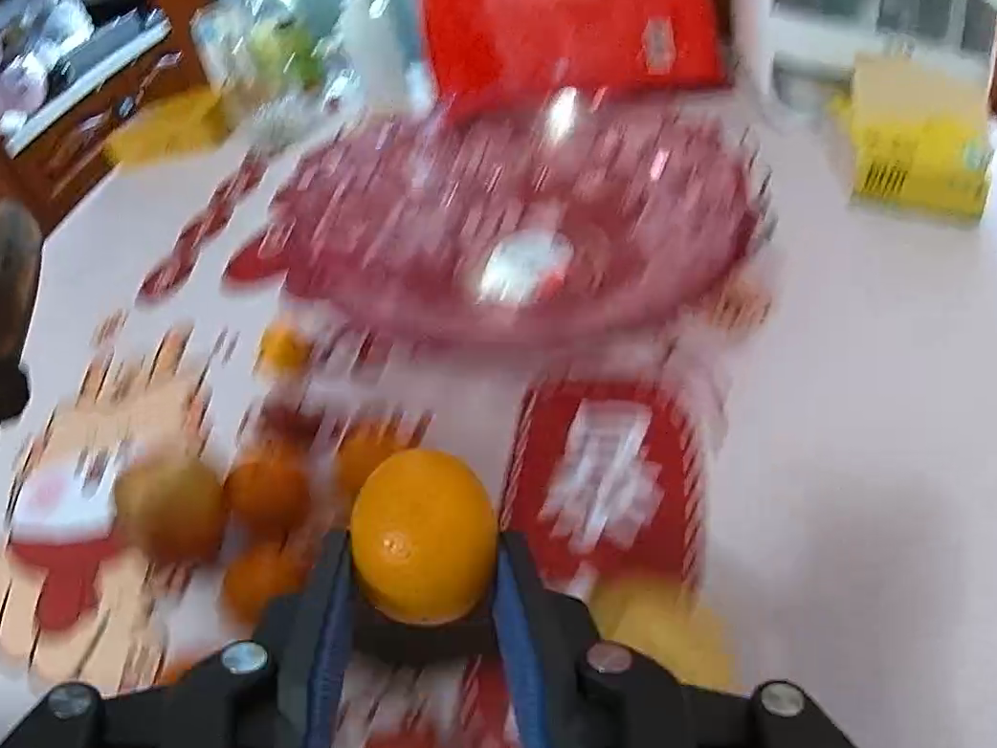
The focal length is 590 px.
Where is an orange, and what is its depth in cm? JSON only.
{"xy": [423, 519], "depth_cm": 10.9}
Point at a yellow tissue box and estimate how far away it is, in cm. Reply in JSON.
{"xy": [184, 121], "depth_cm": 61.1}
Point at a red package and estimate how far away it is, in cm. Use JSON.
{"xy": [614, 14], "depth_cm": 42.5}
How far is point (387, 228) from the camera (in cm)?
38.2
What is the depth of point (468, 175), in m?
0.414
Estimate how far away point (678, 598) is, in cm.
17.8
